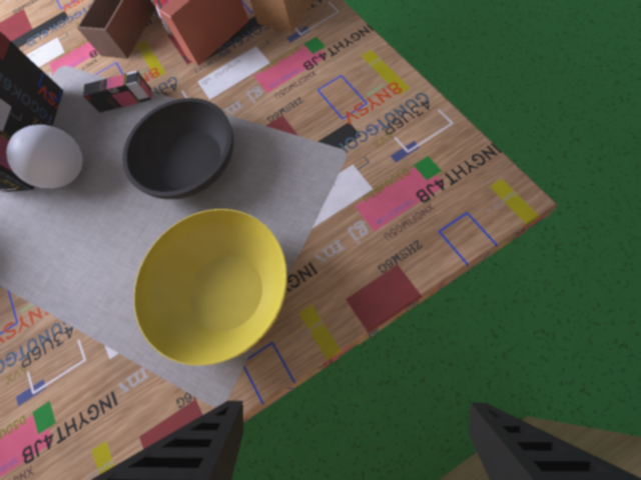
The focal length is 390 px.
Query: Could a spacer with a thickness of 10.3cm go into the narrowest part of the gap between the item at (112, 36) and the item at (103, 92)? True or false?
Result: false
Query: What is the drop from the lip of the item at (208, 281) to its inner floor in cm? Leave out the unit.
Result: 3.8
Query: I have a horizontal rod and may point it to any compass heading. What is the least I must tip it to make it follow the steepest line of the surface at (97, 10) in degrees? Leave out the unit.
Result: 90
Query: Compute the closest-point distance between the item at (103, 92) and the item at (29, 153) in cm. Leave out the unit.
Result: 5.2
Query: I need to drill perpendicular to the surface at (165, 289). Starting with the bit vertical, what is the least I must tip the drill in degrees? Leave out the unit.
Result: 43
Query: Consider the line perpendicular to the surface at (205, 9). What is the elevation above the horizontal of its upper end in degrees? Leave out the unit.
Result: 0
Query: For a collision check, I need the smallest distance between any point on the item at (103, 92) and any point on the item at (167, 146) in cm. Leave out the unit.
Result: 5.4
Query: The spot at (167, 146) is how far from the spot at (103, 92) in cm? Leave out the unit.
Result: 10.4
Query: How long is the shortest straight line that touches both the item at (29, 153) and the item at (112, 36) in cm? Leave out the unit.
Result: 13.8
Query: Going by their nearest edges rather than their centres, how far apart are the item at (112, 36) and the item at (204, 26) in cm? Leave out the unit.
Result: 8.6
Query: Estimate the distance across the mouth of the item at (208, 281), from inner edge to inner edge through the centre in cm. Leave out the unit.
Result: 13.3
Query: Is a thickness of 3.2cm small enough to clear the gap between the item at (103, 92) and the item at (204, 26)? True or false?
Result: true
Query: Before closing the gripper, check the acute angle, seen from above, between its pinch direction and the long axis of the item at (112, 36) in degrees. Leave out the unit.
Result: 75
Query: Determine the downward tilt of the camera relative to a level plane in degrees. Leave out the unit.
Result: 67
